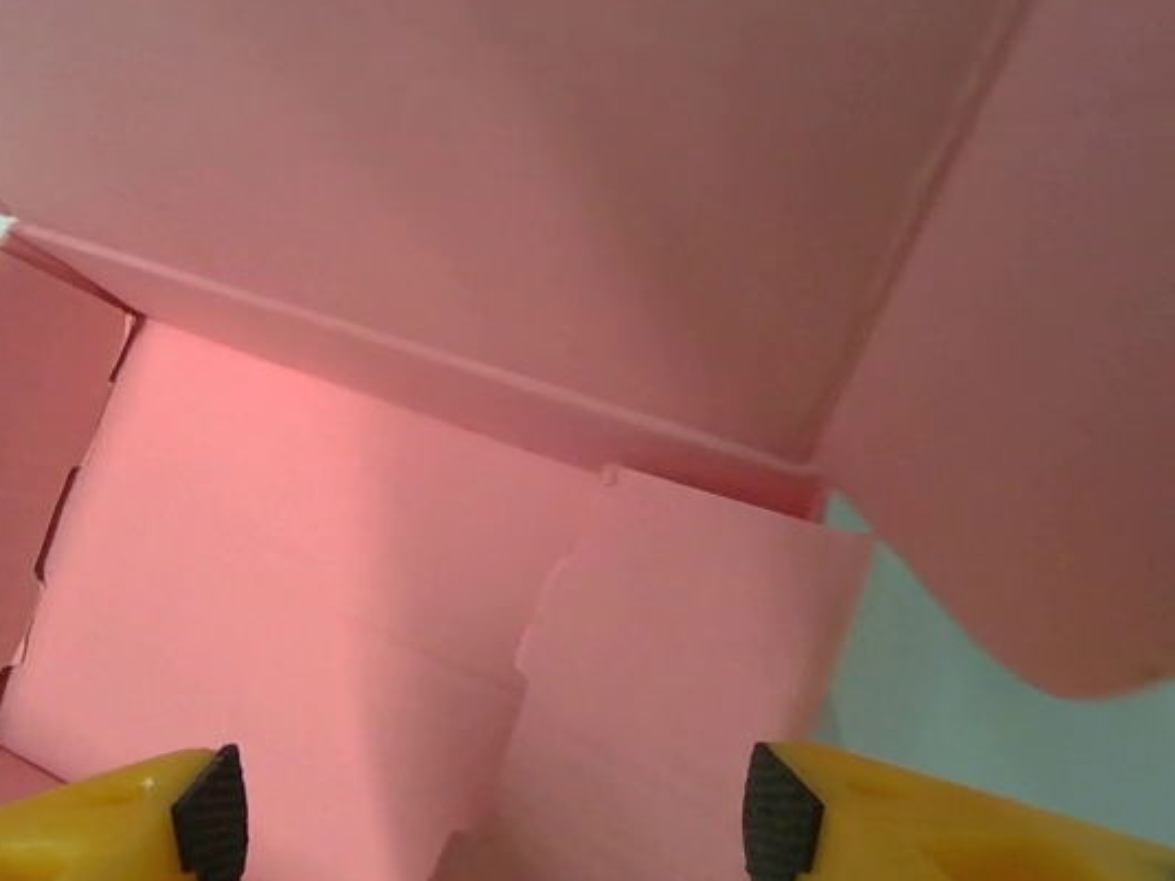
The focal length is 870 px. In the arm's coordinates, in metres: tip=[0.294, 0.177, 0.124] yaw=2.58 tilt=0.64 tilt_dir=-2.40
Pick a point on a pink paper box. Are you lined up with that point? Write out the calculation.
Pink paper box: at (392, 409)
Where the gripper would land if lowered straight down: (412, 711)
Error right in the image ≈ -0.004 m
Error up in the image ≈ 0.061 m
Image right, in the arm's axes = (cos(yaw), sin(yaw)) = (cos(2.58), sin(2.58)) = (-0.846, 0.533)
Image up, in the arm's axes = (-sin(yaw), cos(yaw)) = (-0.533, -0.846)
Move = error right * image right + error up * image up = -0.004 * (-0.846, 0.533) + 0.061 * (-0.533, -0.846) = (-0.029, -0.054) m
Target = tip + move = (0.294, 0.177) + (-0.029, -0.054) = (0.265, 0.123) m
Distance to move = sqrt((-0.029)^2 + (-0.054)^2) = 0.061 m
Lined up (within 0.02 m)? 0.061 >= 0.02, so no
